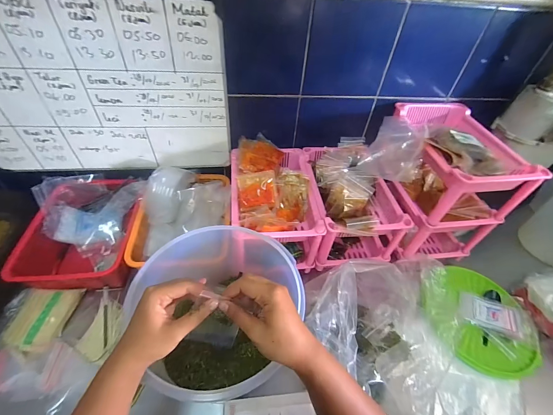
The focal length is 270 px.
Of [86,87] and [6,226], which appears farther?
[6,226]

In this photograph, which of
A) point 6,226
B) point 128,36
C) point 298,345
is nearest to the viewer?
point 298,345

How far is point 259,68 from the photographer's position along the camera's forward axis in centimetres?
60.8

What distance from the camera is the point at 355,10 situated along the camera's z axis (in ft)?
1.83

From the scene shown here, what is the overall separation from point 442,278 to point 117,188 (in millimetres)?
824

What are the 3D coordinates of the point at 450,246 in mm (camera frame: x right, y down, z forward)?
(528, 118, 802)

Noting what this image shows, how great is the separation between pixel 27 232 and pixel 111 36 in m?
0.48

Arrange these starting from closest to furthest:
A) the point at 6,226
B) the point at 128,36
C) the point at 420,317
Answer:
the point at 128,36
the point at 420,317
the point at 6,226

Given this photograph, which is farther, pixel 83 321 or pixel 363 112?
pixel 363 112

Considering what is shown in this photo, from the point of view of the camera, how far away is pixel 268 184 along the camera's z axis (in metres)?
0.60

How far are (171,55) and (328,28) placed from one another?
1.112 feet

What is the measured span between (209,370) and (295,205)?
1.241ft

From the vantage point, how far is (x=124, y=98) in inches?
23.44

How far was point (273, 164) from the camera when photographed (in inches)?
26.65

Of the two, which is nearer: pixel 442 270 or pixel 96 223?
pixel 442 270

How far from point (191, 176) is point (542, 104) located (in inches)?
35.90

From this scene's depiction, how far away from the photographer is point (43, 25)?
0.49m

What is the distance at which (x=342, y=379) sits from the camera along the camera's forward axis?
30.0cm

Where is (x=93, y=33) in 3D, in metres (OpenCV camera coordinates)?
(-0.347, -0.330, 0.504)

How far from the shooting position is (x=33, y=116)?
0.60 meters

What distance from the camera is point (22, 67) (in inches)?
20.96

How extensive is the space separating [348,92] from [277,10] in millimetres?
253

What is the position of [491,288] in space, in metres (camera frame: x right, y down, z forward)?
(0.569, 0.215, 0.698)
